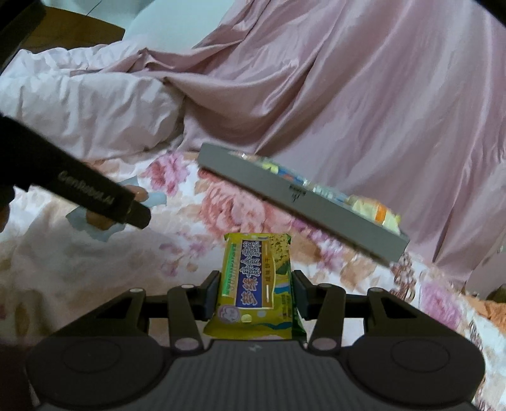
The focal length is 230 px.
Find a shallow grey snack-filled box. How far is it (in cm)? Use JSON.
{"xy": [338, 218], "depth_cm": 28.5}
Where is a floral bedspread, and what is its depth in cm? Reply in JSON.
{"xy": [146, 257], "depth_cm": 22.9}
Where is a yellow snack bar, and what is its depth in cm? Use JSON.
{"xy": [255, 304], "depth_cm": 11.9}
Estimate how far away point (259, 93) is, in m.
0.477
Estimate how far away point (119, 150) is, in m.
0.373
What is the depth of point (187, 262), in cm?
25.0
